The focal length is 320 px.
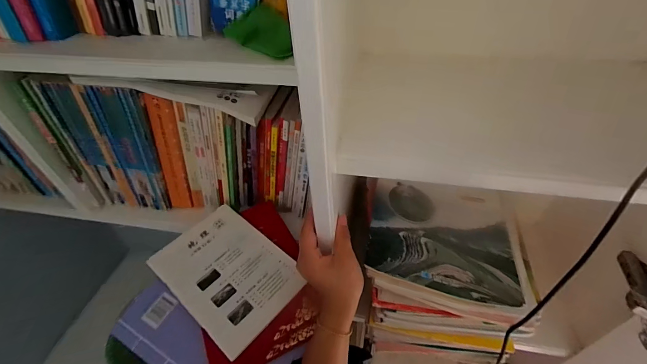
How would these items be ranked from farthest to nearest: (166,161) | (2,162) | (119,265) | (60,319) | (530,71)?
(119,265) → (60,319) → (2,162) → (166,161) → (530,71)

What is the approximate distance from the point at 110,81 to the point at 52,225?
730mm

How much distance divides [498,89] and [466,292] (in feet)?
0.910

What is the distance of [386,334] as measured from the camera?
1.605 ft

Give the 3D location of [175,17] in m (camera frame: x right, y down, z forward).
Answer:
(-0.179, -0.200, 0.390)

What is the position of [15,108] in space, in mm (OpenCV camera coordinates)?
(-440, -105, 468)

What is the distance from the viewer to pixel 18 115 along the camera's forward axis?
47.8cm

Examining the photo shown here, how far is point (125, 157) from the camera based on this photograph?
1.767 feet

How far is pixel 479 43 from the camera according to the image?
41.9 centimetres

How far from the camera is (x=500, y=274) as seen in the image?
418mm

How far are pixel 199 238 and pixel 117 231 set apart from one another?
792 mm

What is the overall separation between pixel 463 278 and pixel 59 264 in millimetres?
1130

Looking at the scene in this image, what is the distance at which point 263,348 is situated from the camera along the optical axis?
414 mm

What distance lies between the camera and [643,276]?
1.276 ft

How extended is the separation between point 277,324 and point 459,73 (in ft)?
1.401

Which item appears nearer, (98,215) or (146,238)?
(98,215)

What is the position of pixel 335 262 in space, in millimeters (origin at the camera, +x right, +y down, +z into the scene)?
(15, 95, 375)

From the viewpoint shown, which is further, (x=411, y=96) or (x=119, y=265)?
(x=119, y=265)

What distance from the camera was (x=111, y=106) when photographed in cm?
46.9

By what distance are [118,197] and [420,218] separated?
564mm

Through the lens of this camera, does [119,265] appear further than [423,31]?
Yes

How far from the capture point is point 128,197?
62.0 centimetres

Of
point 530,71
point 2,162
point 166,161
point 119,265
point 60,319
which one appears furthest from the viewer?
point 119,265
